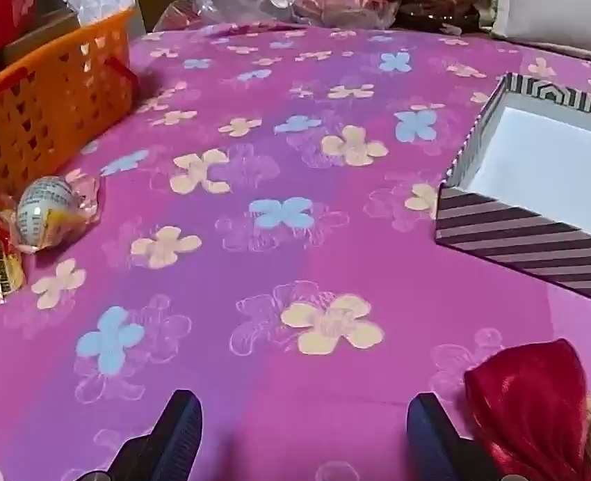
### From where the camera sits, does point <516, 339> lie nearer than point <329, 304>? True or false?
True.

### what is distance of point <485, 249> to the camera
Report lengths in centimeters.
20.5

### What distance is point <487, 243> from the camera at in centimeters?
20.2

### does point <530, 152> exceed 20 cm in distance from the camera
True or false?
True.

